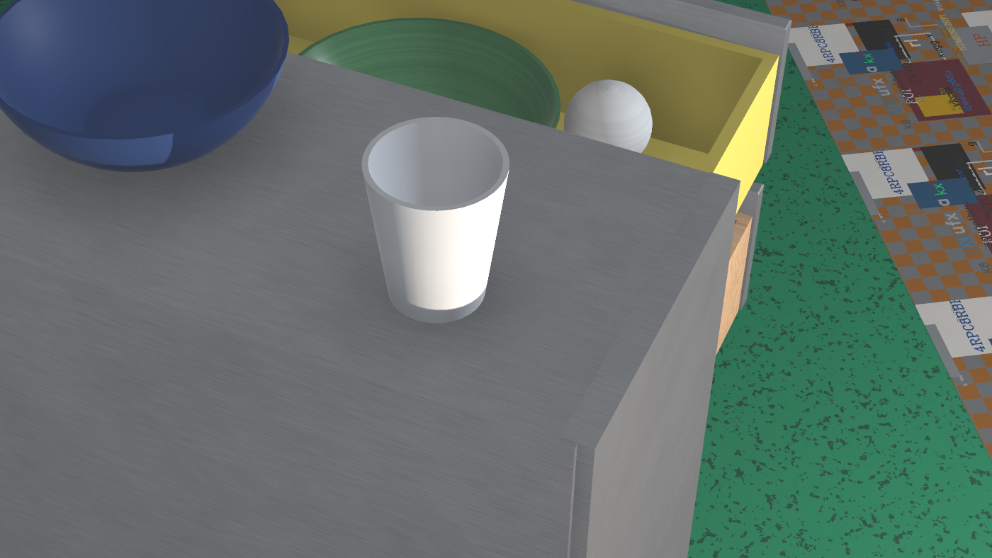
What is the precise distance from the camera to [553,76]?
1.20 meters

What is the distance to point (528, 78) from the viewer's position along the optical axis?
3.836 ft

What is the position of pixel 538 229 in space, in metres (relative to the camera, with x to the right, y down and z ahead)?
(0.022, -0.026, 0.939)

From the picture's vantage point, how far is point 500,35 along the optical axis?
118.4 cm

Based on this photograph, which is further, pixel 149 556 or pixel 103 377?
pixel 149 556

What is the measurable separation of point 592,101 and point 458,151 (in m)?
0.27

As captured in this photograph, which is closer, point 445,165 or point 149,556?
point 445,165

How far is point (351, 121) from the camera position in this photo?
3.288 feet

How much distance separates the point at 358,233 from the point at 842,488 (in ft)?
2.29

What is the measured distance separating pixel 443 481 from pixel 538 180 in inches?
7.07

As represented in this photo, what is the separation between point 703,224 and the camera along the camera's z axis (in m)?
0.94

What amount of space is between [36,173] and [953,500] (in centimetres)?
85.2

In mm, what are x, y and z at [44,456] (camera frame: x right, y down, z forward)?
(-257, 101, 1026)

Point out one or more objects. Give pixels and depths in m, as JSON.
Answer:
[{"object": "ball", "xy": [610, 115], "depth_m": 1.130}]

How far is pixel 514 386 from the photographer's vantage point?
85.6cm

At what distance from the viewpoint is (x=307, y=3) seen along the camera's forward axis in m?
1.25

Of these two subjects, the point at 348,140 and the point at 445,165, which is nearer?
the point at 445,165

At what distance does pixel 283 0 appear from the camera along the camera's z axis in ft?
4.12
